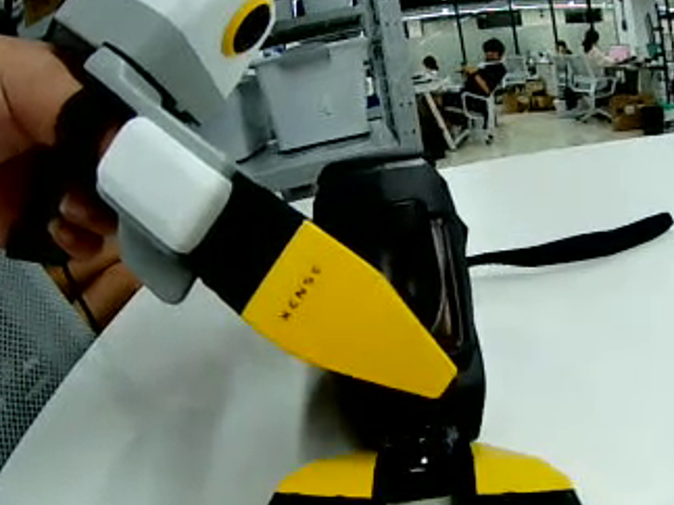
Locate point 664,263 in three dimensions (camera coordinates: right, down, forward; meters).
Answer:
(0.165, 0.007, 0.181)

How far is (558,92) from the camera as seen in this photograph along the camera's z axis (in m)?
4.523

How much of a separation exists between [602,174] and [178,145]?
0.371m

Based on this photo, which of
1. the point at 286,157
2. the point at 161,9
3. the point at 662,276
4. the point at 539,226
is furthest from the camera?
the point at 286,157

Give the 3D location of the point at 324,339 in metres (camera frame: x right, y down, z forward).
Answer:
(-0.003, 0.019, 0.097)

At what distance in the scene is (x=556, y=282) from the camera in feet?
0.649

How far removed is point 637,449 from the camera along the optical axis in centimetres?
9.8

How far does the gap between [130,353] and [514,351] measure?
21.1 cm

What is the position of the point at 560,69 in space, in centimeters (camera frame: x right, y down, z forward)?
(256.7, -219.7, 444.6)

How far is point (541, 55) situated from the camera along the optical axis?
4.710 metres

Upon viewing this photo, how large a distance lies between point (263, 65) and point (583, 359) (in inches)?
41.93

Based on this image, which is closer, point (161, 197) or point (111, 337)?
point (161, 197)

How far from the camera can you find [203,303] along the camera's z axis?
0.284 metres

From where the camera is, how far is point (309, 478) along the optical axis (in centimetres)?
9.1

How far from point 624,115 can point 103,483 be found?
14.706 ft

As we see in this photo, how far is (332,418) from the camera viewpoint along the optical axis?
155 millimetres

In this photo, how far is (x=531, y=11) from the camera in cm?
468.0

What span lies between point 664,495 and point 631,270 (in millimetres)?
136

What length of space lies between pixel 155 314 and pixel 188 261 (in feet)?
0.709

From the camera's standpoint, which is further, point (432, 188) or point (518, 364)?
point (518, 364)

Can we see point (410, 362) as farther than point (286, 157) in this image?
No

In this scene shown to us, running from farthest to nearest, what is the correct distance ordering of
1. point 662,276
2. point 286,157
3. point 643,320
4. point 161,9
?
point 286,157, point 662,276, point 643,320, point 161,9

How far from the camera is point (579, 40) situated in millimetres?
4589
